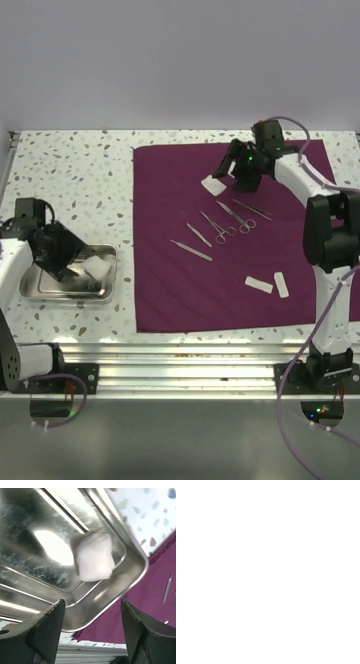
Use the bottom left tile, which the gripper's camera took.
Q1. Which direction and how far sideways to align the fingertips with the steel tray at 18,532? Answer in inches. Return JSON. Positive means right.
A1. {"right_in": -2.9}

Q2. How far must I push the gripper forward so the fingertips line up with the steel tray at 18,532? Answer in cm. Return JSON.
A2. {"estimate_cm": 4.8}

